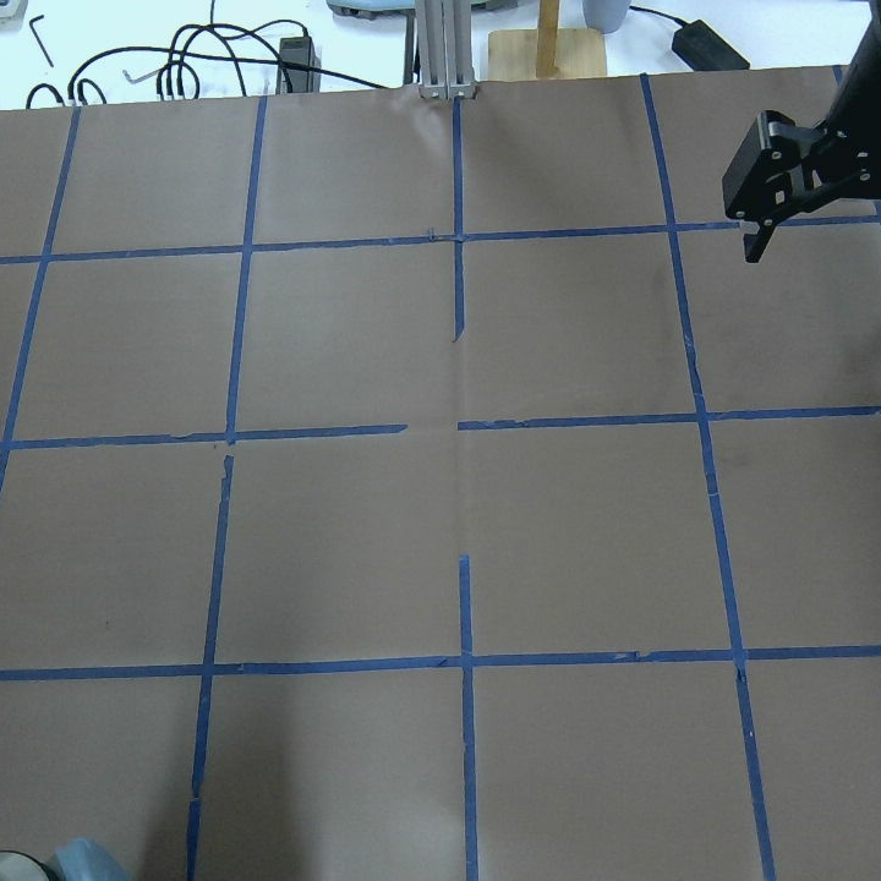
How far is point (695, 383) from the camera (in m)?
0.887
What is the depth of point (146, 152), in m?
1.063
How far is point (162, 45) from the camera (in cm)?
124.4
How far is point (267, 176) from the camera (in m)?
1.036
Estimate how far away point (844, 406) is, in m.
0.867
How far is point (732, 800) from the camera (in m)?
0.723
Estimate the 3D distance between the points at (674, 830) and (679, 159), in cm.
72.3
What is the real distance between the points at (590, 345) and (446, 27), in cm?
40.3
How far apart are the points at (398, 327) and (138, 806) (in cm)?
53.0
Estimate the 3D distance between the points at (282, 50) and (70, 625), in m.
0.839
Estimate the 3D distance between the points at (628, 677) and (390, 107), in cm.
73.8
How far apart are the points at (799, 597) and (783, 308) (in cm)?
31.3
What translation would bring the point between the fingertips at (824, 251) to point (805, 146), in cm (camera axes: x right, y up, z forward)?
-4.8, 3.7, -8.5
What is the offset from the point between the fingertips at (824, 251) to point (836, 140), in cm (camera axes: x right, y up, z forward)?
-3.7, 3.7, -9.7
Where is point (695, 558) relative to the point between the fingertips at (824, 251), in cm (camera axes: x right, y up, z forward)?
-0.2, -23.3, 27.1
